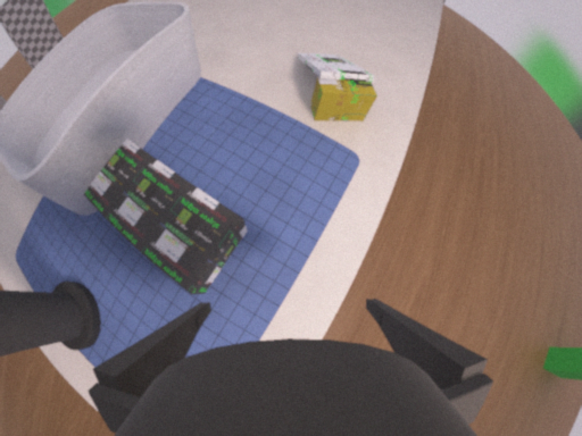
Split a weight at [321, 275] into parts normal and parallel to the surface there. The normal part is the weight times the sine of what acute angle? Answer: ~90 degrees.
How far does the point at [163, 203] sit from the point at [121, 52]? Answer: ~16.4 inches.
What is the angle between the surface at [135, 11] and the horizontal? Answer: ~90 degrees.
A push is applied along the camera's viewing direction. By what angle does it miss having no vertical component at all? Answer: ~73 degrees.
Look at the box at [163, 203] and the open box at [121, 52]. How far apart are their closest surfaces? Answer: ~0.2 inches.
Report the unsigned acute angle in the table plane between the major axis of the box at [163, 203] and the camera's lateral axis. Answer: ~32 degrees.
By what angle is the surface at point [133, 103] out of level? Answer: ~90 degrees.
